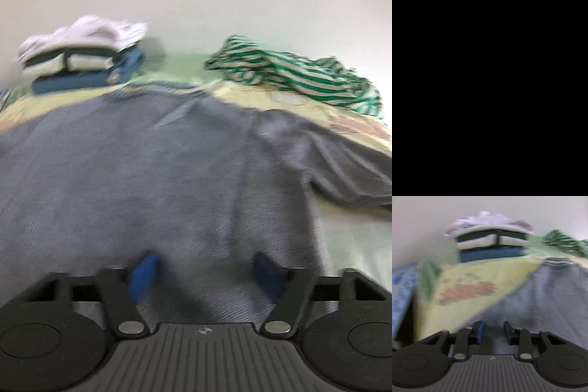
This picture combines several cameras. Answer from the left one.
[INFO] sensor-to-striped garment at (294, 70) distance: 388 mm
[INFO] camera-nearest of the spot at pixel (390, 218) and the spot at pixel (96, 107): the spot at pixel (390, 218)
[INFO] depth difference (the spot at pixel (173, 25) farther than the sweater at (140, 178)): 297 mm
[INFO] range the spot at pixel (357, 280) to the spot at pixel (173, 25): 657 mm
